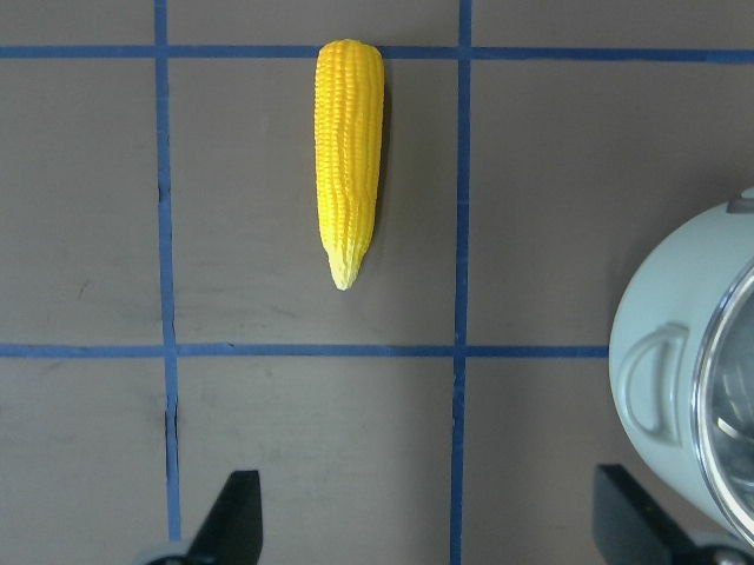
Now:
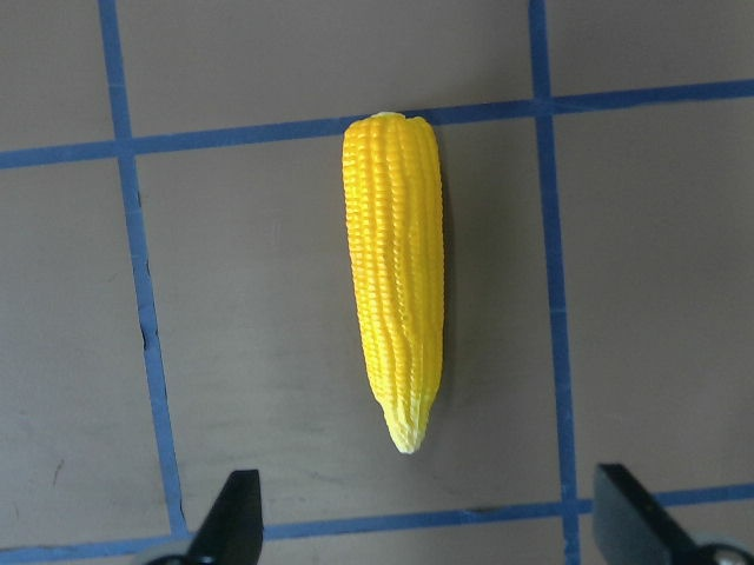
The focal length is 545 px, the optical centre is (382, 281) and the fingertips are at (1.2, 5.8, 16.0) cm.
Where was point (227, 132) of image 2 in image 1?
[237, 48]
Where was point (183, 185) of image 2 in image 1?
[200, 83]
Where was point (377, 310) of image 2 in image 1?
[329, 175]
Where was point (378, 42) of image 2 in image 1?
out of view
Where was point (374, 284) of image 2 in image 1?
[329, 156]
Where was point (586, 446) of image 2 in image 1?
[475, 305]
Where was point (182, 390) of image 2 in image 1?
[183, 235]
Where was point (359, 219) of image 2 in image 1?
[323, 110]
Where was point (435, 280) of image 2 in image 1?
[372, 160]
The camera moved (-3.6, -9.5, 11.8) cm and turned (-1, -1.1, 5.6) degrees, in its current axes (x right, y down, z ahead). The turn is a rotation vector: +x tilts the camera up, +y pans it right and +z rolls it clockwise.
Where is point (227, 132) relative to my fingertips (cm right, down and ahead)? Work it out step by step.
In image 1: (237, 48)
Lens distortion: small
With the camera's turn undone = (237, 48) rotated by (1, 1.1, -5.6) degrees = (225, 53)
Disparity in y = 53 − 132 = -79 px
Pixels from centre = 53 − 281 = -228 px
Depth = (focal length × move down − pixels from centre × move ahead) ÷ disparity = (545 × (-9.5) − (-228) × 11.8) ÷ (-79) = (-5177.5 − (-2690.4)) ÷ (-79) = -2487.1 ÷ (-79) = 31.5 cm
Right of the camera = (x − centre x) × depth ÷ focal length = (227 − 382) × 31.5 ÷ 545 = -9.0 cm
Down from the camera = (y − centre y) × depth ÷ focal length = (132 − 281) × 31.5 ÷ 545 = -8.6 cm
Offset = (right, down, depth) − fingertips = (-9.0, -8.6, 31.5) − (1.2, 5.8, 16.0) = (-10.2, -14.4, 15.5) cm
Would the fingertips close on that exact spot? no
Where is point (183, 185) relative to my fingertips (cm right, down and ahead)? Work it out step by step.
In image 1: (200, 83)
Lens distortion: small
With the camera's turn undone = (200, 83) rotated by (1, 1.1, -5.6) degrees = (192, 92)
Disparity in y = 92 − 185 = -93 px
Pixels from centre = 92 − 281 = -189 px
Depth = (focal length × move down − pixels from centre × move ahead) ÷ disparity = (545 × (-9.5) − (-189) × 11.8) ÷ (-93) = (-5177.5 − (-2230.2)) ÷ (-93) = -2947.3 ÷ (-93) = 31.7 cm
Right of the camera = (x − centre x) × depth ÷ focal length = (183 − 382) × 31.7 ÷ 545 = -11.6 cm
Down from the camera = (y − centre y) × depth ÷ focal length = (185 − 281) × 31.7 ÷ 545 = -5.6 cm
Offset = (right, down, depth) − fingertips = (-11.6, -5.6, 31.7) − (1.2, 5.8, 16.0) = (-12.8, -11.4, 15.7) cm
Would the fingertips close on that exact spot? no
